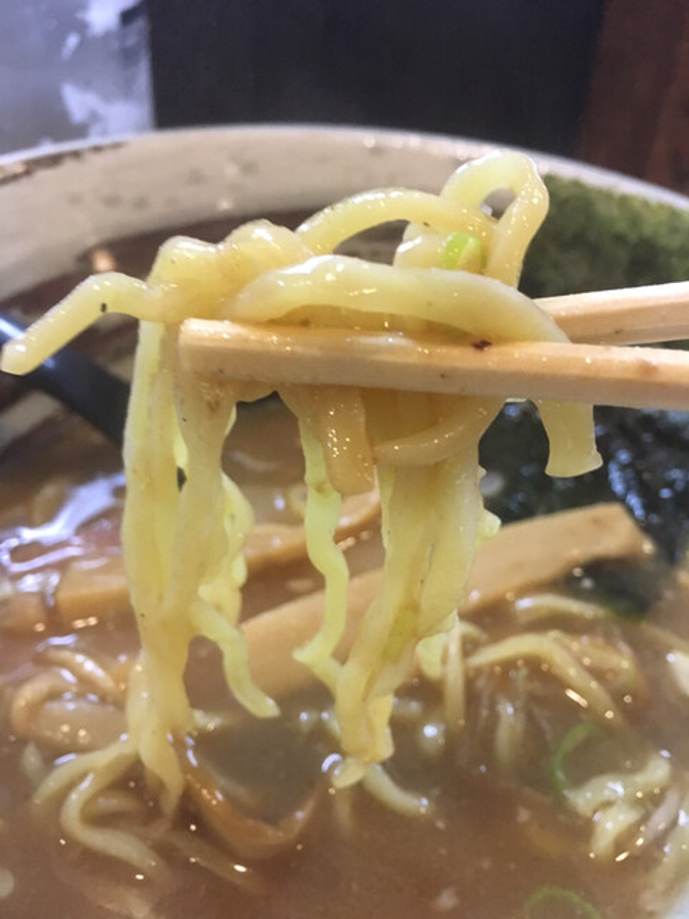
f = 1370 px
**Question:** Which has the larger depth value, the chopped green onion at <567, 750> or the spot at pixel <236, 138>?
(a) the spot at pixel <236, 138> (b) the chopped green onion at <567, 750>
**Answer:** a

**Question:** How far away from the viewer does the spot at pixel <79, 217> sit?
(a) 33.2 centimeters (b) 23.7 centimeters
**Answer:** b

**Question:** is the spot at pixel <94, 217> further away than 47 centimeters from cam
(a) Yes (b) No
**Answer:** b

**Question:** Estimate the camera's range to the spot at pixel <49, 510>.
(a) 24.1 centimeters (b) 95.7 centimeters (c) 48.1 centimeters
**Answer:** a

**Question:** The spot at pixel <94, 217> is how far from the chopped green onion at <567, 750>?
(a) 12.0 centimeters (b) 22.5 centimeters
**Answer:** a

**Question:** Give me the direct distance from the spot at pixel <49, 510> to the spot at pixel <236, 138>.
(a) 7.7 centimeters (b) 4.6 centimeters
**Answer:** a

